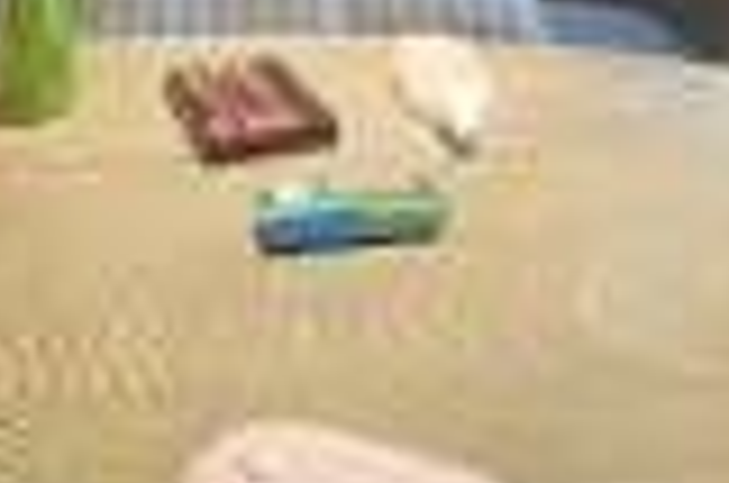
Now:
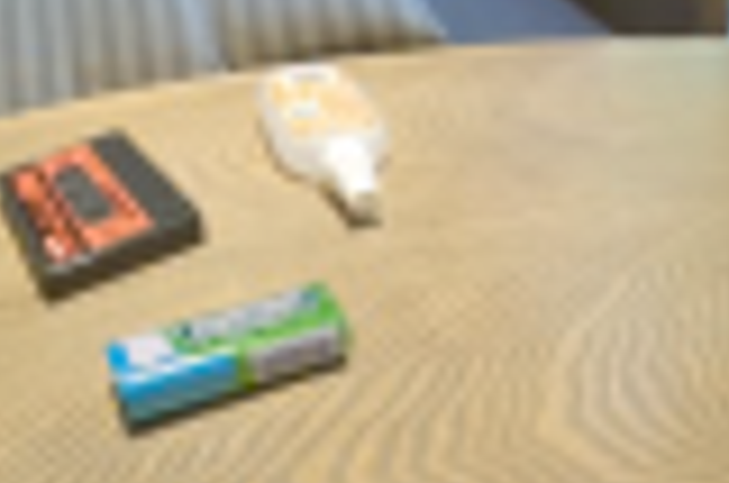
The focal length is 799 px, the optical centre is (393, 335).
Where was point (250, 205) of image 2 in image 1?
[376, 128]
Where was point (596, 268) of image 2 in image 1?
[644, 214]
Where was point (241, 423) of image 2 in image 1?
[351, 261]
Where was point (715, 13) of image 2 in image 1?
out of view
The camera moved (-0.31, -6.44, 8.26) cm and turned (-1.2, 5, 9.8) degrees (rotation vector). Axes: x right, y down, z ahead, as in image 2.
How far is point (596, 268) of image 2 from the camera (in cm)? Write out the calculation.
Same point in image 1: (644, 214)
Lens distortion: too large to triangulate
Estimated depth ~ 33.9 cm
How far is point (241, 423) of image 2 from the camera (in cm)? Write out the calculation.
Same point in image 1: (351, 261)
Lens distortion: small
Without the rotation = (351, 261) rotated by (1.2, -5, -9.8) degrees = (267, 258)
Shift in y = 258 - 423 = -165 px
Pixels from centre = 258 - 335 = -77 px
Depth = (focal length * move down - pixels from centre * move ahead) / shift = (799 * (-6.44) - (-77) * 8.26) / (-165) = (-5145.56 - (-636.02)) / (-165) = -4509.54 / (-165) = 27.3 cm
